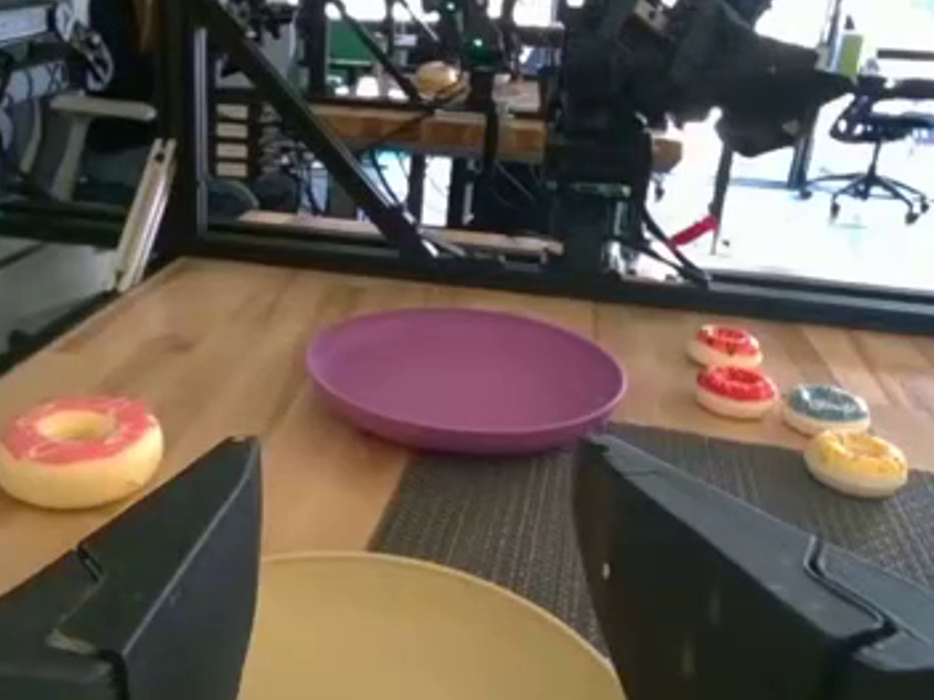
The pink donut — how far ahead of the fingertips along the approach axis? In millimeters, please.
Approx. 279mm.
The pink donut, relative to the gripper: left side or right side?
Left.
